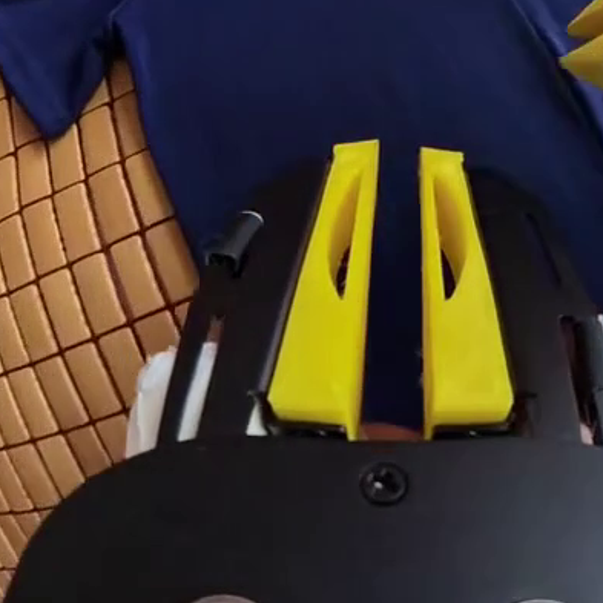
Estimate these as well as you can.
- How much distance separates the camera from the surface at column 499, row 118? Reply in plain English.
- The surface at column 499, row 118 has a depth from the camera of 18.6 cm.
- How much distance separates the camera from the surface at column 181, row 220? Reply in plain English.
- The surface at column 181, row 220 has a depth from the camera of 20.8 cm.
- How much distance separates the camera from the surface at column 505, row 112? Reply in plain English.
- The surface at column 505, row 112 has a depth from the camera of 18.5 cm.
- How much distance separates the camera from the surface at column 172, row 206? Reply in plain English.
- The surface at column 172, row 206 has a depth from the camera of 21.0 cm.
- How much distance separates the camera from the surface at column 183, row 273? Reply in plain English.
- The surface at column 183, row 273 has a depth from the camera of 21.1 cm.
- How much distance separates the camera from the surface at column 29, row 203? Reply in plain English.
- The surface at column 29, row 203 has a depth from the camera of 22.0 cm.
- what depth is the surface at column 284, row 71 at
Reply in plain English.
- From the look of it, the surface at column 284, row 71 is 19.9 cm from the camera.
